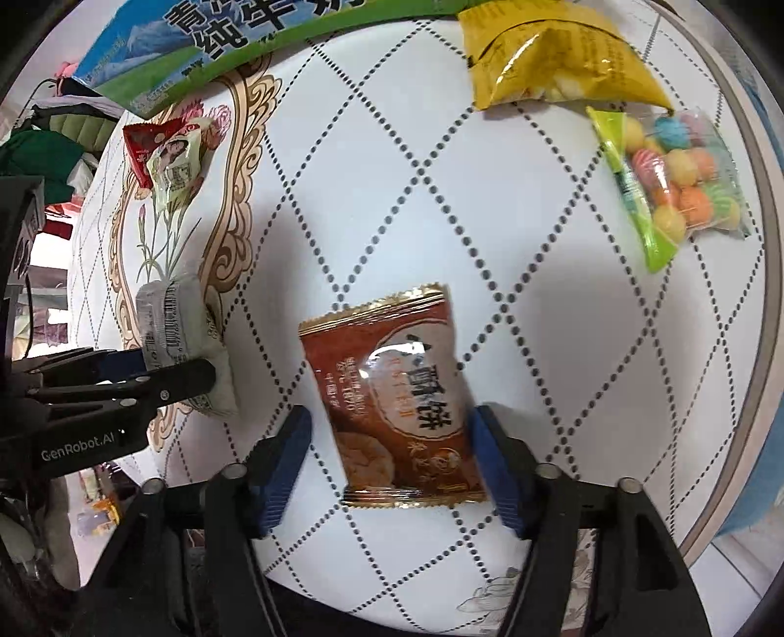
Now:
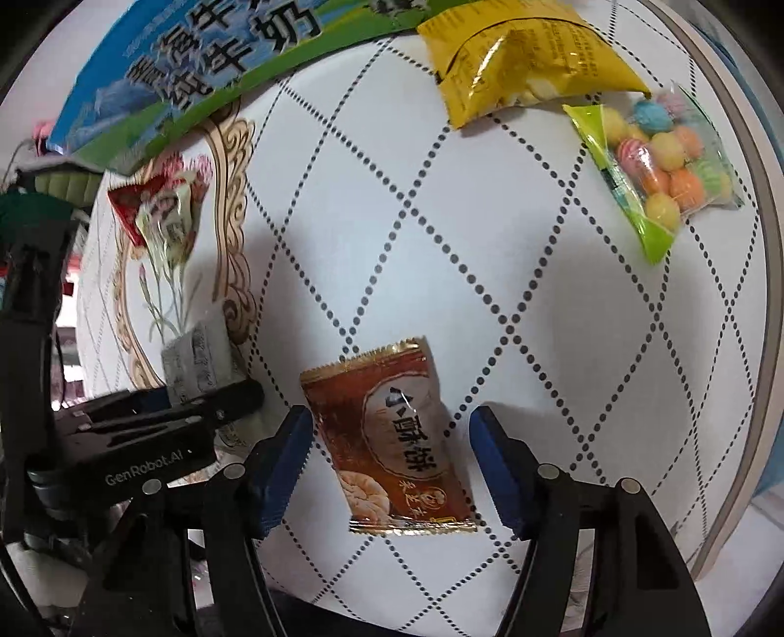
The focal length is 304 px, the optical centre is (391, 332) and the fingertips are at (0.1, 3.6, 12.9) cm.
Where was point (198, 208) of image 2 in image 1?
[210, 155]
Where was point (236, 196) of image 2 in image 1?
[252, 147]
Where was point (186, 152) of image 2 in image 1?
[208, 100]
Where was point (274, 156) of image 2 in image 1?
[296, 112]
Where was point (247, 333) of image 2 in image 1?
[235, 282]
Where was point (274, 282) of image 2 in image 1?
[274, 233]
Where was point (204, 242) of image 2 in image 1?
[209, 189]
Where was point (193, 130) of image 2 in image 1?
[219, 79]
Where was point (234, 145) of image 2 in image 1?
[258, 99]
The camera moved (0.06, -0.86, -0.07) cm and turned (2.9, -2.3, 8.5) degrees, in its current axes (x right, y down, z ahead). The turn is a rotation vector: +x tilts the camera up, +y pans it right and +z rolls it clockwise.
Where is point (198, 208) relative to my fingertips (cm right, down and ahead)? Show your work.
Match in image 1: (210, 155)
Lens distortion: too large to triangulate
Estimated depth ≈ 16.0 cm
Right of the camera ≈ -12.9 cm
Down from the camera ≈ -8.3 cm
From the fingertips = (right, down, depth) − fingertips = (-12.9, -8.3, 16.0) − (0.1, 3.6, 12.9) = (-13.0, -11.9, 3.1) cm
If I closed now, would that point be between the fingertips? no
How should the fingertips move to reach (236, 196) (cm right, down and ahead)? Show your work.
Match in image 1: (252, 147)
Lens distortion: too large to triangulate
Estimated depth ≈ 14.5 cm
Right of the camera ≈ -8.9 cm
Down from the camera ≈ -7.8 cm
From the fingertips = (right, down, depth) − fingertips = (-8.9, -7.8, 14.5) − (0.1, 3.6, 12.9) = (-9.0, -11.4, 1.6) cm
If I closed now, would that point be between the fingertips? no
